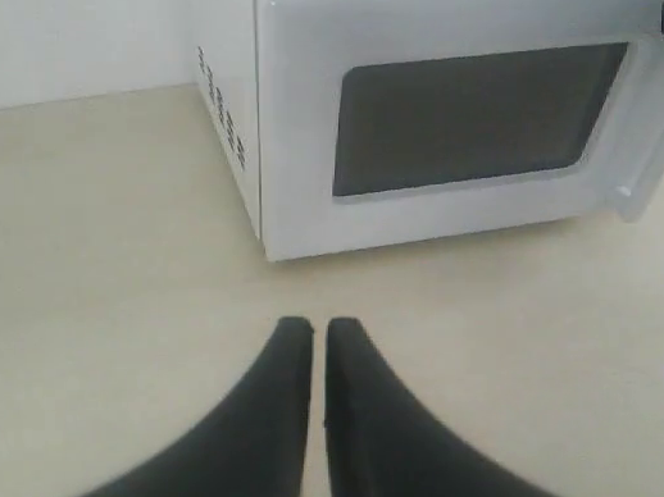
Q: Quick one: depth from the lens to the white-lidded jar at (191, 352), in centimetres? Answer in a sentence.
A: I can't answer that: there isn't a white-lidded jar in the photo.
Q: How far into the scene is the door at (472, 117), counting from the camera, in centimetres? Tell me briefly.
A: Roughly 48.1 cm from the viewpoint.
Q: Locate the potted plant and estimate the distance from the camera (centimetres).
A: I can't answer that: there isn't a potted plant in the photo.
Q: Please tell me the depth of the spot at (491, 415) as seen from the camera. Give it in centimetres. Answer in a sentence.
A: That's 47.0 cm.
